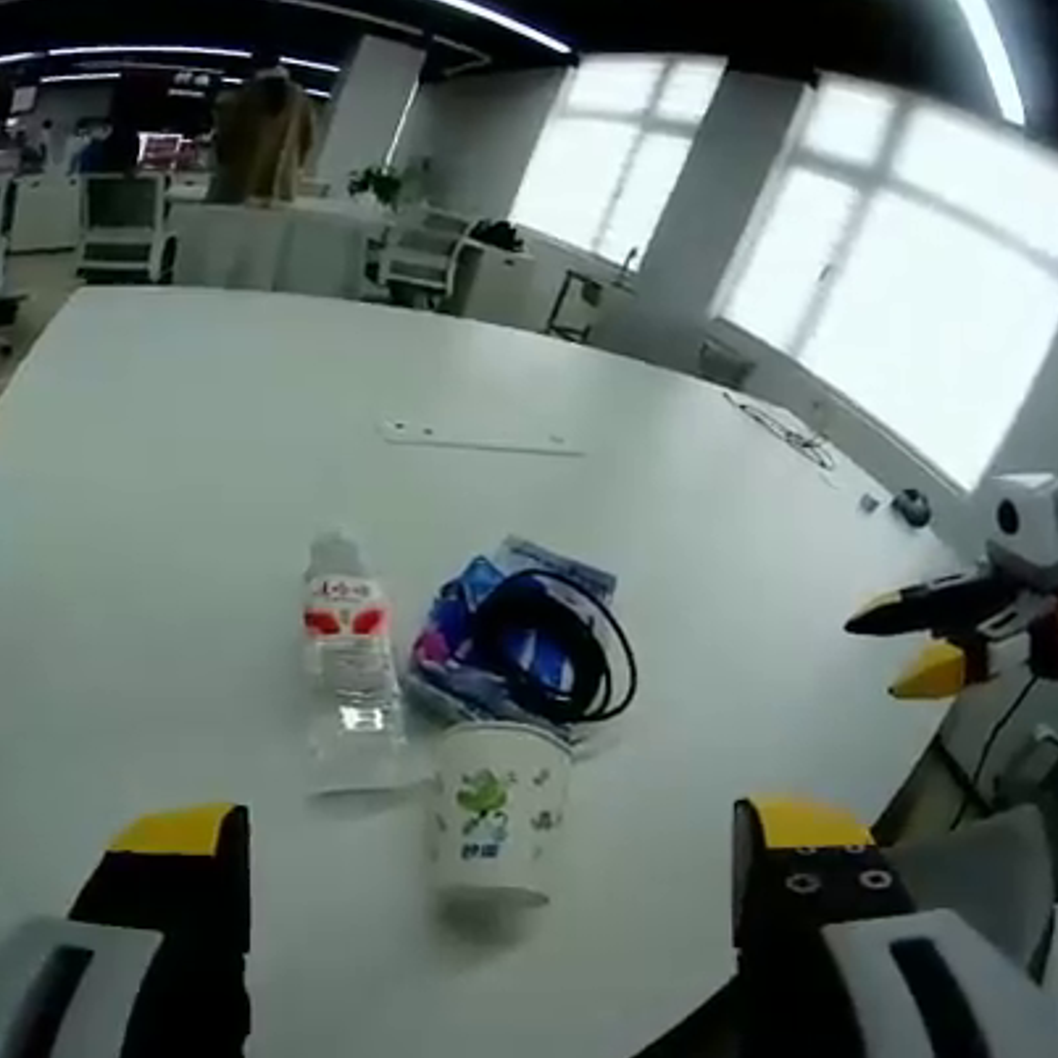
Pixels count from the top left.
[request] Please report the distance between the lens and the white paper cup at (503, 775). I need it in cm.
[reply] 24.4 centimeters
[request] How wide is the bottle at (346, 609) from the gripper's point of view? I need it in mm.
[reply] 45 millimeters
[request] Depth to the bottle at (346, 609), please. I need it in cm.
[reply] 29.9 centimeters
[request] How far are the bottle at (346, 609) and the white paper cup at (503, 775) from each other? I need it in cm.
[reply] 12.5 centimeters
